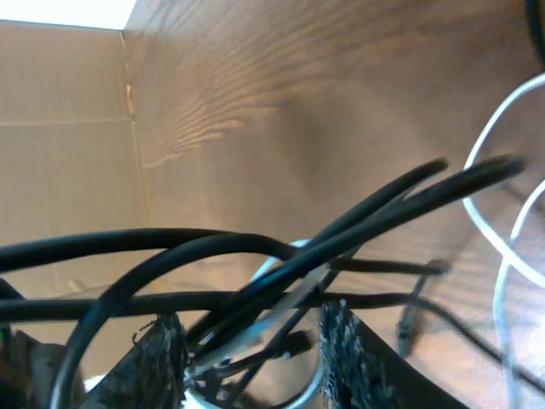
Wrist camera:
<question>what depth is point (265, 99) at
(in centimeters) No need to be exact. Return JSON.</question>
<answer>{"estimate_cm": 41}</answer>
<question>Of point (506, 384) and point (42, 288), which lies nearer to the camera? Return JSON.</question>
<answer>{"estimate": "point (506, 384)"}</answer>
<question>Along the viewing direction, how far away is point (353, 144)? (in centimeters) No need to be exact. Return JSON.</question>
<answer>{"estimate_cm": 31}</answer>
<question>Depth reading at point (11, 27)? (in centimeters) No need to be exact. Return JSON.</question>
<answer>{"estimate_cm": 72}</answer>
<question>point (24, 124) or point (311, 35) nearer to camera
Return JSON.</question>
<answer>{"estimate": "point (311, 35)"}</answer>
